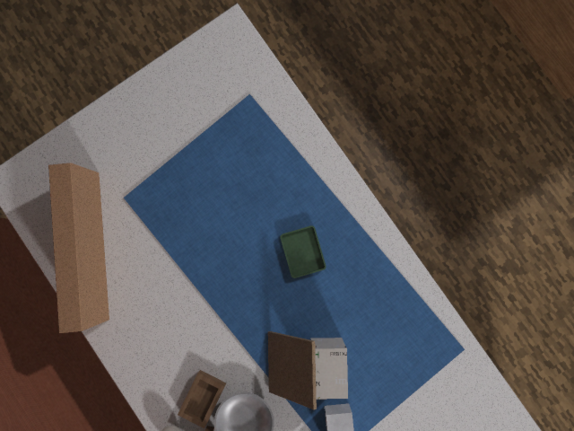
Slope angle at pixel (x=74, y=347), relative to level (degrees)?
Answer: 90
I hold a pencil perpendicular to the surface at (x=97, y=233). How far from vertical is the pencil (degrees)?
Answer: 90
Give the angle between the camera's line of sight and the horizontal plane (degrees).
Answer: 86
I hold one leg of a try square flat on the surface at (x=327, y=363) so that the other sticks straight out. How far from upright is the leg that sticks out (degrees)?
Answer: 0
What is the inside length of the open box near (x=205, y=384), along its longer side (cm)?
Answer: 6.1
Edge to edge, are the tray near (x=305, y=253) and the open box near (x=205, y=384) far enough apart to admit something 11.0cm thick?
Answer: yep
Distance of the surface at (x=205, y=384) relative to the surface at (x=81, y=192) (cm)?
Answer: 37.5
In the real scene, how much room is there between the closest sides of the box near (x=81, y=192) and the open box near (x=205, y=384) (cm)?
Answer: 17.8
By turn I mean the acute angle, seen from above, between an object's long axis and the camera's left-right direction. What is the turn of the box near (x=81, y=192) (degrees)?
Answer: 85
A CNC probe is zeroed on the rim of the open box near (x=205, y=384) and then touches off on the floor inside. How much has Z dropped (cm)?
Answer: 1.1
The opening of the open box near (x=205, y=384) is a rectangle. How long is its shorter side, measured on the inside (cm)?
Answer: 3.5
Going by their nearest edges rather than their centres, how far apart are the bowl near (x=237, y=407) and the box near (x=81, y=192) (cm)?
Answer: 23.6
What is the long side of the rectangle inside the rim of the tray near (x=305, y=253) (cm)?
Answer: 7.2
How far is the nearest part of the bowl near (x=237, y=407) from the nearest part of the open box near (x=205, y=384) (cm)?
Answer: 0.7
